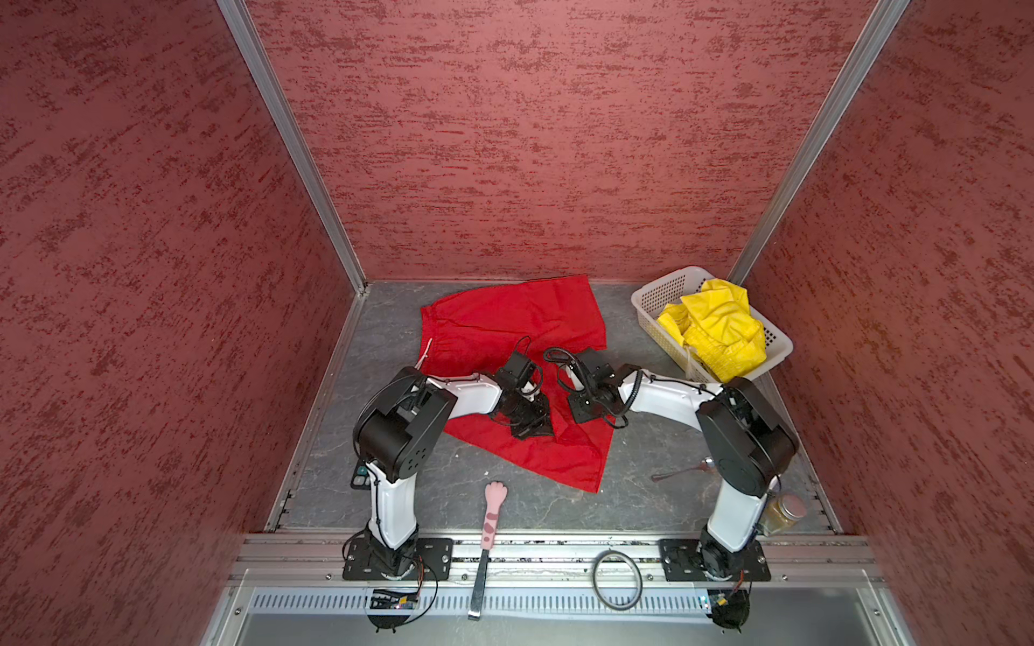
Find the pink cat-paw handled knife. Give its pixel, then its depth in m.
(495, 493), 0.813 m
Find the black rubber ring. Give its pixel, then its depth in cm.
(638, 574), 72.8 cm
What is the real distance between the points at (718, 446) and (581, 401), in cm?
36.7
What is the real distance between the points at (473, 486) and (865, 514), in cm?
80.3
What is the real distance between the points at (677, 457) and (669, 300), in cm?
46.9
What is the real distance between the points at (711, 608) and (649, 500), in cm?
20.1
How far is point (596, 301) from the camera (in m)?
1.196
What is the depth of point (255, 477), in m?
0.799
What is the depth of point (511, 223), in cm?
109.4
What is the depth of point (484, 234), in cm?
113.0
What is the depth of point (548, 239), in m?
1.142
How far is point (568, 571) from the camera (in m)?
0.743
